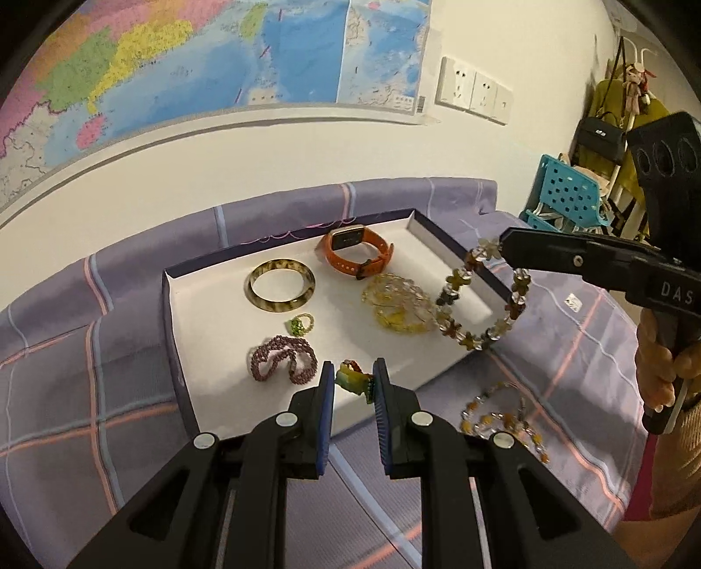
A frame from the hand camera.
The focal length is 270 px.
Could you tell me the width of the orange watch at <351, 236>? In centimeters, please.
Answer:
6.8
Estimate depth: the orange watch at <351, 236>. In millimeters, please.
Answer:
288
